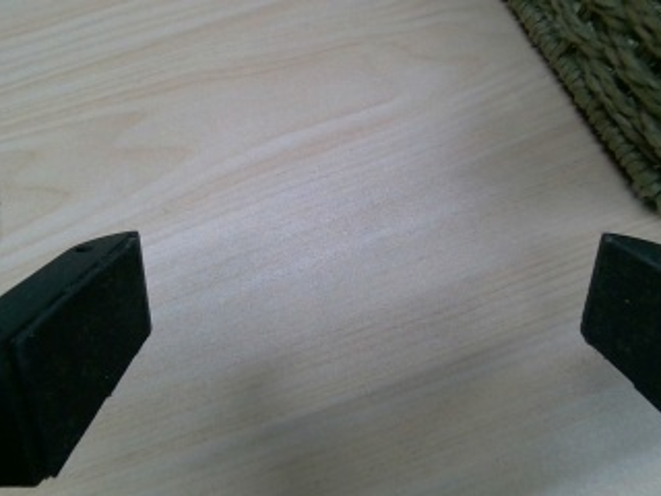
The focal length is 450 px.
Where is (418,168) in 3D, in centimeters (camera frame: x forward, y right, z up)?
(14.0, 2.8, 2.5)

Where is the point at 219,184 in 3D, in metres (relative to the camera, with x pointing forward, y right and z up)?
(0.144, -0.035, 0.020)

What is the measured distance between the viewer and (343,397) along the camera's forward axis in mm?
118

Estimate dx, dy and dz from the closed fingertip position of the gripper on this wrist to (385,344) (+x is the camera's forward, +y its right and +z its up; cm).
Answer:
(1.0, 0.4, -2.4)

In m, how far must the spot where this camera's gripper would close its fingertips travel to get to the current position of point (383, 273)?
0.02

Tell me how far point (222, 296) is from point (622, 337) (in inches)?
3.87

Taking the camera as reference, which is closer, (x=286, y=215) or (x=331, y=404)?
(x=331, y=404)

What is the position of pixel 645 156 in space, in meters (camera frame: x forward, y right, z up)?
(0.123, 0.088, 0.026)

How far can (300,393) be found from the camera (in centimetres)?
11.9

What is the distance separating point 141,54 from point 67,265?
12.1 centimetres

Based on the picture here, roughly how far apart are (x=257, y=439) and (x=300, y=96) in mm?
109

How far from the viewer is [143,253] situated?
0.452 ft

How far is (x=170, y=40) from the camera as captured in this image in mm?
170

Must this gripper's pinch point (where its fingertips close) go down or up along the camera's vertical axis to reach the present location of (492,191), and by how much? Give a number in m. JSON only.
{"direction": "up", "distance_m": 0.019}

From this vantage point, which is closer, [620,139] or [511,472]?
[511,472]

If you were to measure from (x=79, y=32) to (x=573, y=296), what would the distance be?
19.9 cm

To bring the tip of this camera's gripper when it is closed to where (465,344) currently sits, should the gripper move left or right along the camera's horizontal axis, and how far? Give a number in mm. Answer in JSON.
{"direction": "right", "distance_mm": 25}

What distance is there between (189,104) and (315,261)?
0.07 m

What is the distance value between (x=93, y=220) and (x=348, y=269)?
0.08 m

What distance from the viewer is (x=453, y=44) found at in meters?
0.16

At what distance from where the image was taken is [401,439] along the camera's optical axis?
11.3 cm

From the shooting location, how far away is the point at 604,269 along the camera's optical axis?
8.4 centimetres

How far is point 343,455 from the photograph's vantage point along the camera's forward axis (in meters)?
0.11

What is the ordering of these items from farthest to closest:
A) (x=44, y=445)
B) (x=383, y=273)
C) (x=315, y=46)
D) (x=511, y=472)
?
1. (x=315, y=46)
2. (x=383, y=273)
3. (x=511, y=472)
4. (x=44, y=445)

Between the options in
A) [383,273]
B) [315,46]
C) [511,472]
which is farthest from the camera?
[315,46]

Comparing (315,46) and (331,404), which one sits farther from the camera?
(315,46)

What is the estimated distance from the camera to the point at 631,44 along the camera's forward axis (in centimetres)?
11.6
